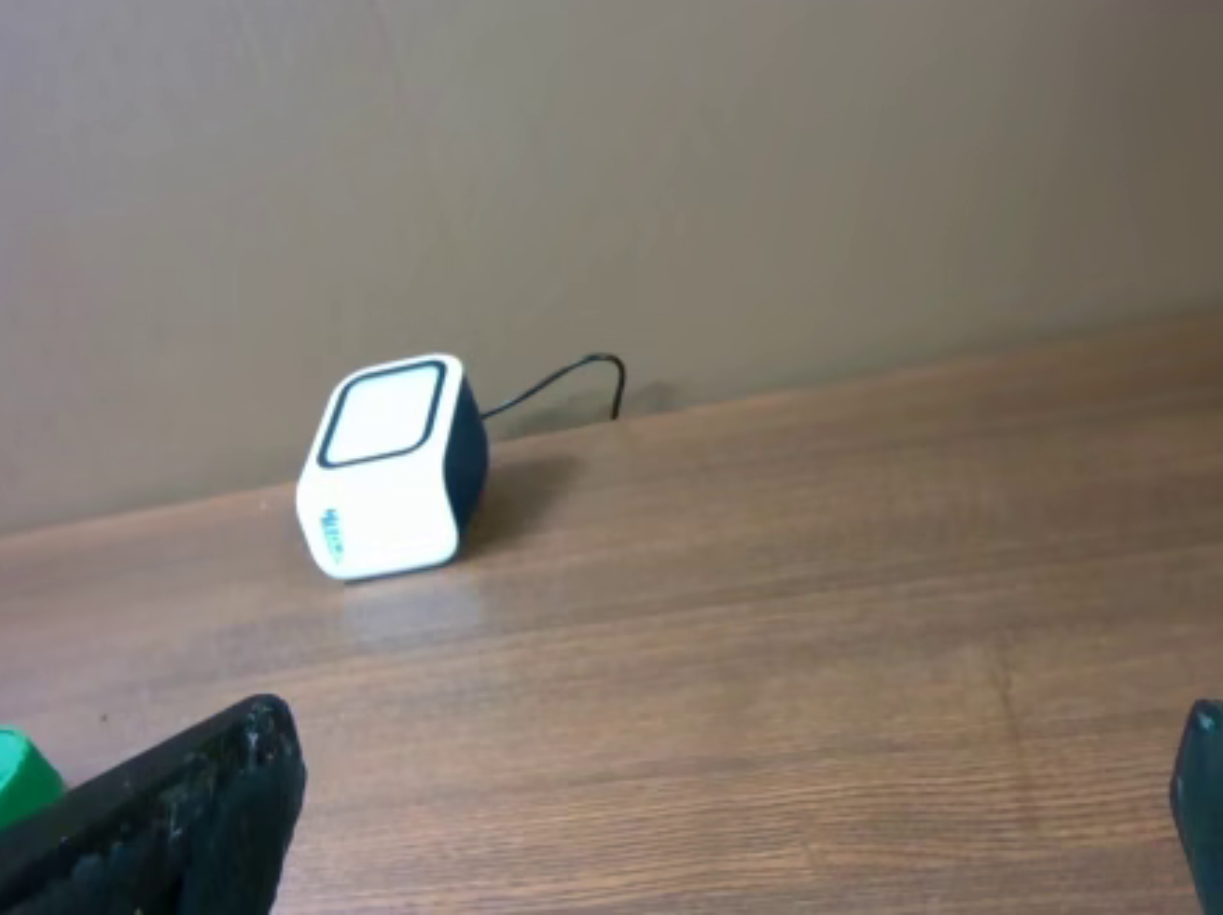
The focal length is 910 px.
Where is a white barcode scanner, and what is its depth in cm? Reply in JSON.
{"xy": [396, 465], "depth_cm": 50.6}
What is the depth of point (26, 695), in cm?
49.1
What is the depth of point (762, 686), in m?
0.374
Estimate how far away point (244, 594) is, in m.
0.540
